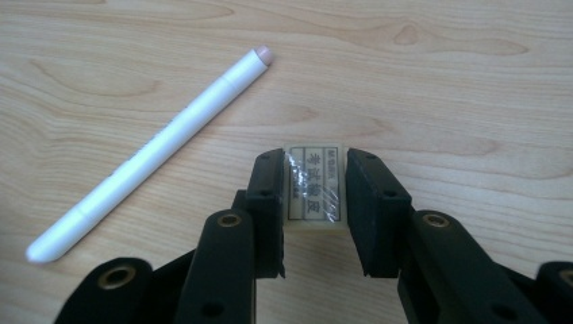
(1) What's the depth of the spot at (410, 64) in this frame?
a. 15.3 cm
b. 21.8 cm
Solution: a
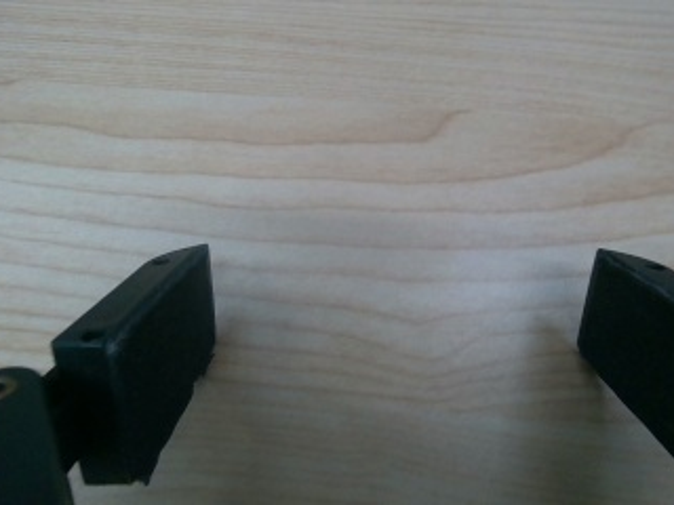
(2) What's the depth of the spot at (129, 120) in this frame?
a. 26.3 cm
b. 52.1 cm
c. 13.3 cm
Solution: c
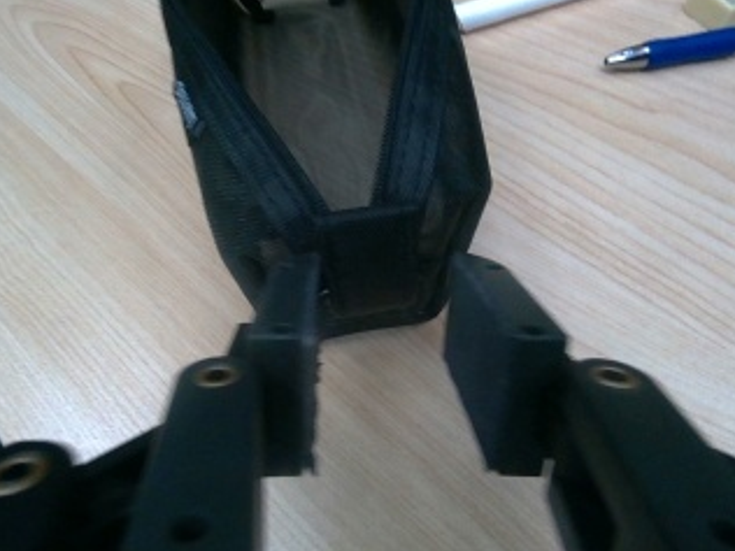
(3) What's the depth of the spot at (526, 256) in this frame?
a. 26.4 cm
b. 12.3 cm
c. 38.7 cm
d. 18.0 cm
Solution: d
